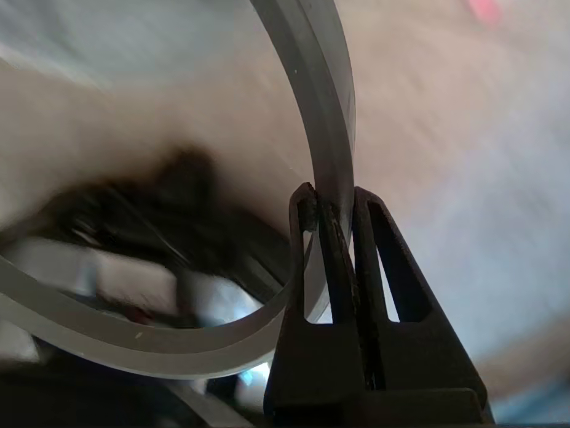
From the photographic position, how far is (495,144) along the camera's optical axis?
1.840 ft

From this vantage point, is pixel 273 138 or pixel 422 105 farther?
pixel 273 138

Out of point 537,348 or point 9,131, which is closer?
point 9,131

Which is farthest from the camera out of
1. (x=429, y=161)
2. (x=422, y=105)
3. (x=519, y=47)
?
(x=429, y=161)

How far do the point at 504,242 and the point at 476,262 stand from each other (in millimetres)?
65

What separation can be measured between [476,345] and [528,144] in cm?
56.3

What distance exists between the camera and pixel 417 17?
461 mm

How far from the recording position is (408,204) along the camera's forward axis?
0.66 m

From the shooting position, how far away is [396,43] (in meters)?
0.49

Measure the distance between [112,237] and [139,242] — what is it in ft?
0.10

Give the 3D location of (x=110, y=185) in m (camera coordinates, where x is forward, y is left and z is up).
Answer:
(0.714, 0.309, 0.051)

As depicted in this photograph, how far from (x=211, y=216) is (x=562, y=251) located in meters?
0.64

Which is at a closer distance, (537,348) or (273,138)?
(273,138)

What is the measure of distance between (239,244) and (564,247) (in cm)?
60.3

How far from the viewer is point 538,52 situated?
0.46 m

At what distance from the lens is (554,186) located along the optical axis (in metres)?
0.60

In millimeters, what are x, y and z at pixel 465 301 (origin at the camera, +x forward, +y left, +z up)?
(812, -392, -190)

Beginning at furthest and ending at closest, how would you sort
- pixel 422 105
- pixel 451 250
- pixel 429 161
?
pixel 451 250 → pixel 429 161 → pixel 422 105

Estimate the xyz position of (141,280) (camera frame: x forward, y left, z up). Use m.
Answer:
(0.467, 0.167, -0.078)

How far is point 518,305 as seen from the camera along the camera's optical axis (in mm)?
805

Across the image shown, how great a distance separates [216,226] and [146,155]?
0.22 metres

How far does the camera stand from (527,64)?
476mm

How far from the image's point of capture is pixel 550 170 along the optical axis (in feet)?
1.89
